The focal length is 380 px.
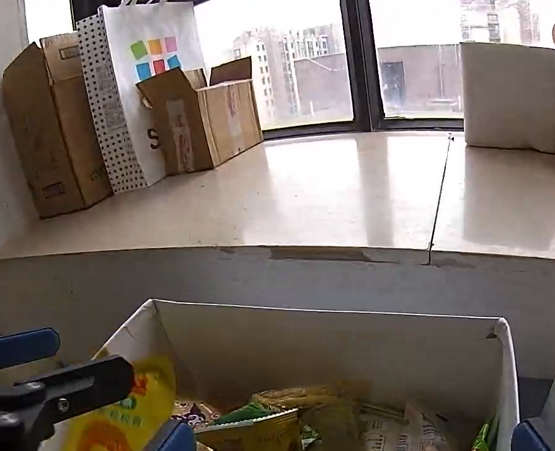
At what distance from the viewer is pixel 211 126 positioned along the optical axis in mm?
721

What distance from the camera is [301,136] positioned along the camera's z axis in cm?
86.6

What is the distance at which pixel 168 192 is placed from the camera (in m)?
0.641

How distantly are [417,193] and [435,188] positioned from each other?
2.4 centimetres

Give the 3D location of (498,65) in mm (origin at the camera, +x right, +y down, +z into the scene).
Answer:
(320, -271, 487)

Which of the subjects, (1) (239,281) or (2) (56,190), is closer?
(1) (239,281)

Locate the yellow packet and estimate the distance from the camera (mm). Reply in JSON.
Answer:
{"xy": [108, 442], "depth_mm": 207}

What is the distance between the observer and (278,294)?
0.360 meters

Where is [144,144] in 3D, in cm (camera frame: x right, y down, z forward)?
(-27.1, -17.4, 73.7)

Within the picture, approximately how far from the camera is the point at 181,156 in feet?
2.460

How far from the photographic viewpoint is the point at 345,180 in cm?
48.2

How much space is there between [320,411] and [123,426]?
5.36 inches

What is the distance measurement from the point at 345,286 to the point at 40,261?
51.7cm

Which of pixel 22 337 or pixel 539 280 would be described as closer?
pixel 22 337

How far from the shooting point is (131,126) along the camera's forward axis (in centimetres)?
70.6

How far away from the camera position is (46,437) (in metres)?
0.098

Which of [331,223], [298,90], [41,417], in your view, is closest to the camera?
[41,417]

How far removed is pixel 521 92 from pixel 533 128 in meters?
0.062
